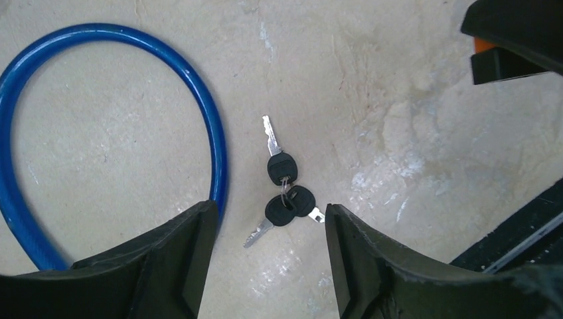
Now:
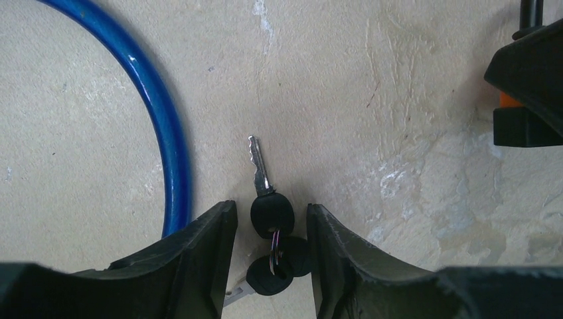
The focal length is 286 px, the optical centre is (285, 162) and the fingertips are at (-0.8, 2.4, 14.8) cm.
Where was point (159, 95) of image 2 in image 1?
[205, 93]
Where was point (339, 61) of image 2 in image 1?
[317, 62]
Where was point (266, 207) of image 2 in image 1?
[279, 162]
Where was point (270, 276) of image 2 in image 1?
[282, 208]
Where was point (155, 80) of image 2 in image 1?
[201, 85]
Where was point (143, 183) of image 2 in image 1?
[195, 155]
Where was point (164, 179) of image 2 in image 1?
[211, 148]
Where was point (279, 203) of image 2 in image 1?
[287, 159]
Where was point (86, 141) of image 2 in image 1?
[156, 131]
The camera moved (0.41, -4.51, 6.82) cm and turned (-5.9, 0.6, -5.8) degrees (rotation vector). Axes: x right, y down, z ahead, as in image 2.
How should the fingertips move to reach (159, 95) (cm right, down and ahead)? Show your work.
Same point in image 1: (205, 93)
Lens distortion: small
Without the rotation = (205, 93) rotated by (5.9, -0.6, 5.8) degrees = (208, 52)
Disparity in x = 208 - 159 = 49 px
Pixels from centre = 208 - 285 = -77 px
Depth = (focal length · move right - pixels from centre · move ahead) / disparity = (286 · 0.41 - (-77) · 6.82) / 49 = (117.26 - (-525.14)) / 49 = 642.4 / 49 = 13.1 cm
Right of the camera = (x - centre x) · depth / focal length = (159 - 285) · 13.1 / 286 = -5.8 cm
Down from the camera = (y - centre y) · depth / focal length = (95 - 162) · 13.1 / 286 = -3.1 cm
From the fingertips = (right, down, depth) - fingertips = (-5.8, -3.1, 13.1) - (-0.8, 2.4, 14.8) = (-5.0, -5.5, -1.7) cm
Between the fingers? no
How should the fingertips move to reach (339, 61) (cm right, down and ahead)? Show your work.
Same point in image 1: (317, 62)
Lens distortion: small
Without the rotation = (317, 62) rotated by (5.9, -0.6, 5.8) degrees = (327, 32)
Disparity in y = 32 - 61 = -29 px
Pixels from centre = 32 - 162 = -130 px
Depth = (focal length · move down - pixels from centre · move ahead) / disparity = (286 · (-4.51) - (-130) · 6.82) / (-29) = (-1289.86 - (-886.6)) / (-29) = -403.26 / (-29) = 13.9 cm
Right of the camera = (x - centre x) · depth / focal length = (339 - 285) · 13.9 / 286 = 2.6 cm
Down from the camera = (y - centre y) · depth / focal length = (61 - 162) · 13.9 / 286 = -4.9 cm
From the fingertips = (right, down, depth) - fingertips = (2.6, -4.9, 13.9) - (-0.8, 2.4, 14.8) = (3.4, -7.3, -0.9) cm
Between the fingers? no
